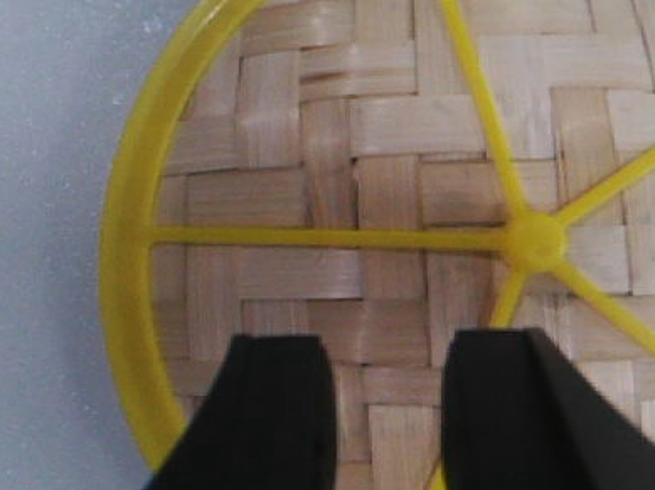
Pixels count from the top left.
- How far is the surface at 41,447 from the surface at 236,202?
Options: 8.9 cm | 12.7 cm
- 8.9 cm
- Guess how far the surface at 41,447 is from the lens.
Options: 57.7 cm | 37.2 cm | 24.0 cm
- 24.0 cm
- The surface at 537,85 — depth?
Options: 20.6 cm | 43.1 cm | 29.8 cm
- 20.6 cm
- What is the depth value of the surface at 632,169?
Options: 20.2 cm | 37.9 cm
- 20.2 cm
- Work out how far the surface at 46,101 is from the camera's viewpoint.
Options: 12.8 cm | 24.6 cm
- 24.6 cm
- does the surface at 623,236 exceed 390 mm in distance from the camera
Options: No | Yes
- No
